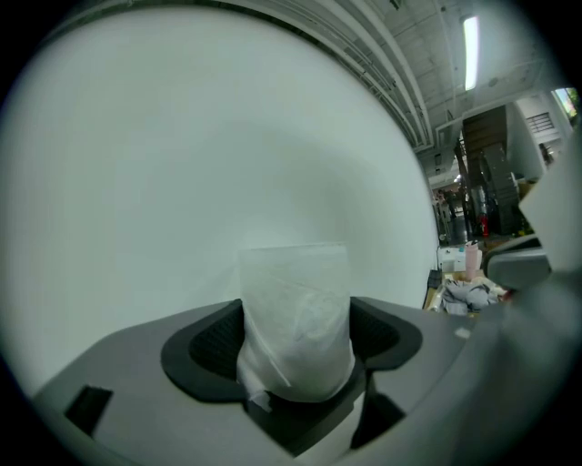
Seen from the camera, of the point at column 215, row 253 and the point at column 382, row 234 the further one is the point at column 382, row 234.
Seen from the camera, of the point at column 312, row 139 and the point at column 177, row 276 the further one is the point at column 312, row 139.
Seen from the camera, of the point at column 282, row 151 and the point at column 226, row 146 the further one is the point at column 282, row 151.
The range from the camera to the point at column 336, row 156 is 24.7 cm.
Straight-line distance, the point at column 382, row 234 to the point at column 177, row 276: 38.1 cm.
